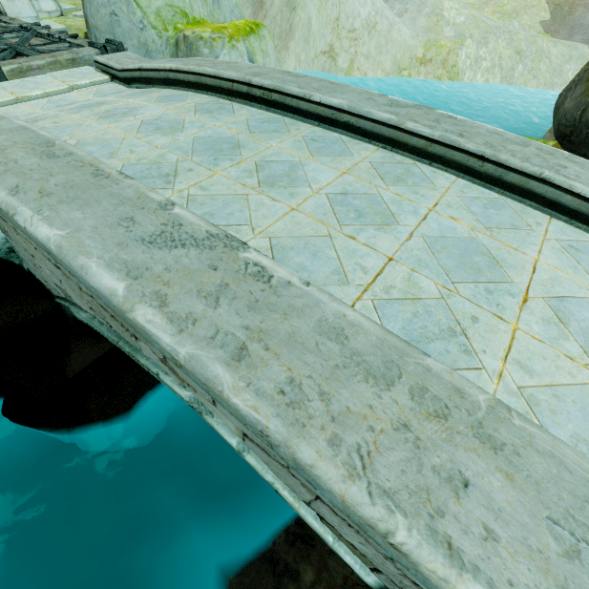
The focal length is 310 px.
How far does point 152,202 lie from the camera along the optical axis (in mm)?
1951

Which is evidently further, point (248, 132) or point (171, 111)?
point (171, 111)

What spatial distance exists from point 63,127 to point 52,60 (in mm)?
3659

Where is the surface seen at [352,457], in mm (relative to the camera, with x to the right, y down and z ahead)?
(207, 581, 1094)

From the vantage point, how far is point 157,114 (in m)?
3.95

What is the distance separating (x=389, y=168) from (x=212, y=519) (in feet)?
33.8

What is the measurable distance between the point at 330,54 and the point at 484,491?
41674 millimetres

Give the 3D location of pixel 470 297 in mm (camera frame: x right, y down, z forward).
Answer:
(1212, 18, 2120)

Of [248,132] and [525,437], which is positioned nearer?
[525,437]

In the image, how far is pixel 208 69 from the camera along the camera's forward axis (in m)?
4.26

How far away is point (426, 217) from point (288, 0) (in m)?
40.6

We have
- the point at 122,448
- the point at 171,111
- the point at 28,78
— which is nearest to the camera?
the point at 171,111

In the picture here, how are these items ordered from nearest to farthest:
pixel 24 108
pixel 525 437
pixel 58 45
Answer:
pixel 525 437, pixel 24 108, pixel 58 45

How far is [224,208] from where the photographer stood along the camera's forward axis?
253 cm

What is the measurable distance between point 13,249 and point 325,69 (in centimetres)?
3807

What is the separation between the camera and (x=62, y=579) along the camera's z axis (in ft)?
27.6

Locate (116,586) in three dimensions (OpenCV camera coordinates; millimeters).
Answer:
(-4895, 8040, 8417)

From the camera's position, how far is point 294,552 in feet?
22.4

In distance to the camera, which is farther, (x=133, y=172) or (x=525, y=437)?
(x=133, y=172)

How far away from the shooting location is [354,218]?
2.57 meters

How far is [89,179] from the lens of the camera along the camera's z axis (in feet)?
6.86

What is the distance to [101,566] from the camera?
8.66m

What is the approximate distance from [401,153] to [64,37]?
8.38m
